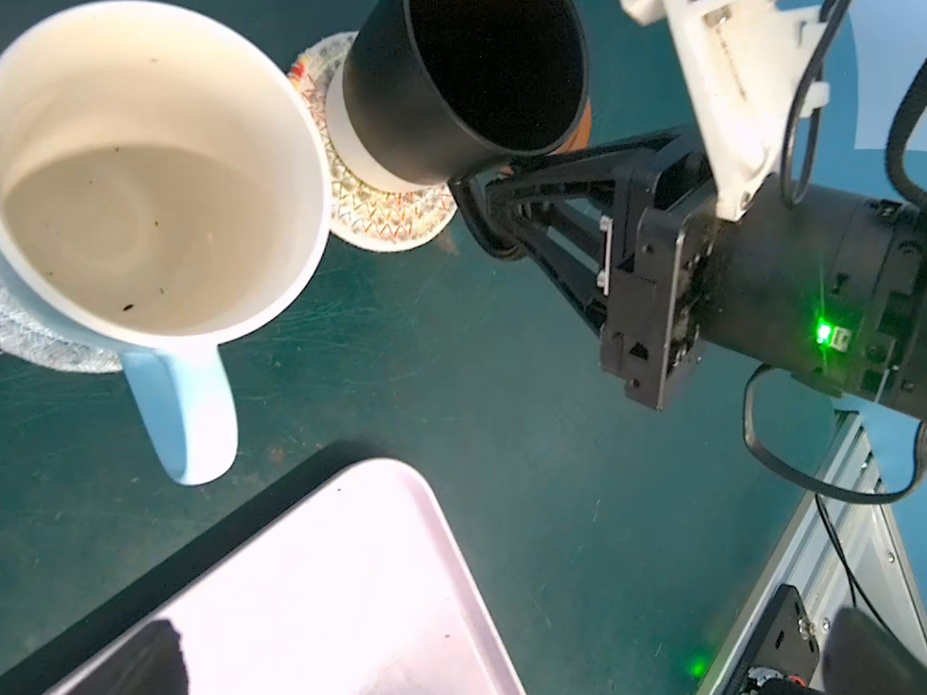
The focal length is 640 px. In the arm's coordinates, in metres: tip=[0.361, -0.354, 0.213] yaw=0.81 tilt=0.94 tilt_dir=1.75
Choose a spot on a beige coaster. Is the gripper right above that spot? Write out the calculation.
Beige coaster: pixel (389, 223)
Spot straight below the gripper: (168, 512)
Offset right in the picture: about 0.085 m
Offset up in the picture: about 0.122 m
Picture right, in the arm's axes = (cos(yaw), sin(yaw)) = (cos(0.81), sin(0.81)) = (0.689, 0.724)
Picture up, in the arm's axes = (-sin(yaw), cos(yaw)) = (-0.724, 0.689)
Move = offset right * picture right + offset up * picture up = 0.085 * (0.689, 0.724) + 0.122 * (-0.724, 0.689) = (-0.030, 0.146) m
Goal = tip + move = (0.361, -0.354) + (-0.030, 0.146) = (0.331, -0.208) m
Length of the move = sqrt((-0.030)^2 + 0.146^2) = 0.149 m
Lined up (within 0.02 m)? 0.149 >= 0.02, so no
